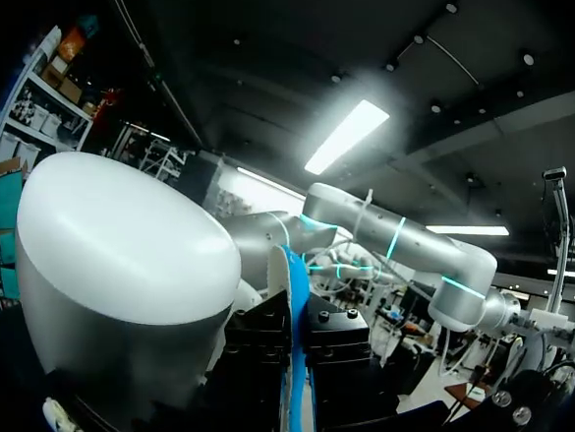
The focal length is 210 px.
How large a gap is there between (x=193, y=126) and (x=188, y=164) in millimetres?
2568

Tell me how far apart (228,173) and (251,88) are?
90.83 inches

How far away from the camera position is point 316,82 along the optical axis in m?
2.038

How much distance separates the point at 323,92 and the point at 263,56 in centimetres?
84.7

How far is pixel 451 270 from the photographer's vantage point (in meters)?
0.322

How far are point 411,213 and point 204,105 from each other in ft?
15.531

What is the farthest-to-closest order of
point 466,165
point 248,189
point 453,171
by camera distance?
point 248,189, point 453,171, point 466,165

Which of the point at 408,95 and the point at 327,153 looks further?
the point at 327,153

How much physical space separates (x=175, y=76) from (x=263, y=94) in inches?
63.23

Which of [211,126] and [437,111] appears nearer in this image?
[437,111]

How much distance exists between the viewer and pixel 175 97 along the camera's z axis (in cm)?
280.4

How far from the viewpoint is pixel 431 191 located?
9.655 feet

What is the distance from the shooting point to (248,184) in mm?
4540

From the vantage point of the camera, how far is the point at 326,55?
1618 millimetres

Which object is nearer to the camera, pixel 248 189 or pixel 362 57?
pixel 362 57

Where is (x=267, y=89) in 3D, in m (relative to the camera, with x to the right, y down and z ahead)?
(-0.281, -1.718, 2.433)

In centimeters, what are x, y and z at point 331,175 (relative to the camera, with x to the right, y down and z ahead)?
(87.8, -80.6, 402.8)

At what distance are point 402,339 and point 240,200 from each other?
12.872ft

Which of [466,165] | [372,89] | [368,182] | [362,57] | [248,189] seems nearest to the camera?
[362,57]

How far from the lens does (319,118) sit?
2.638 m

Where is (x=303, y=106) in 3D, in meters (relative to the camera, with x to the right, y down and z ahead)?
(0.202, -1.485, 2.545)

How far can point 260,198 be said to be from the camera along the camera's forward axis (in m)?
4.554

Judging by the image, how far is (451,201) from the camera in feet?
9.328
